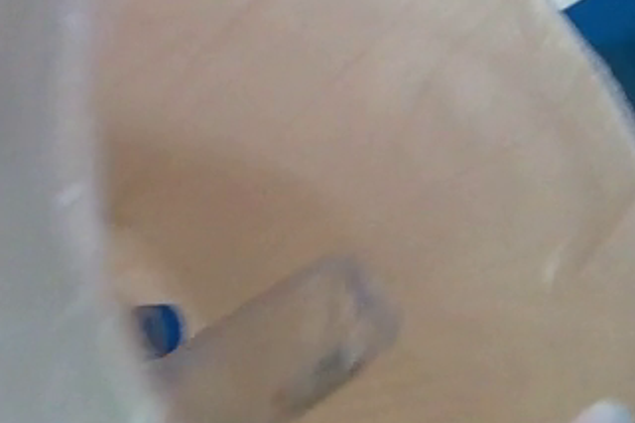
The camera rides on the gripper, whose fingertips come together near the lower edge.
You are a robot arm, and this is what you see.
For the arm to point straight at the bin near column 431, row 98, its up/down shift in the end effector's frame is 2.9 inches down.
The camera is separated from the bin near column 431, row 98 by 13.8 inches.
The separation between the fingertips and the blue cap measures 15.1 inches.
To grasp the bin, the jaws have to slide right.
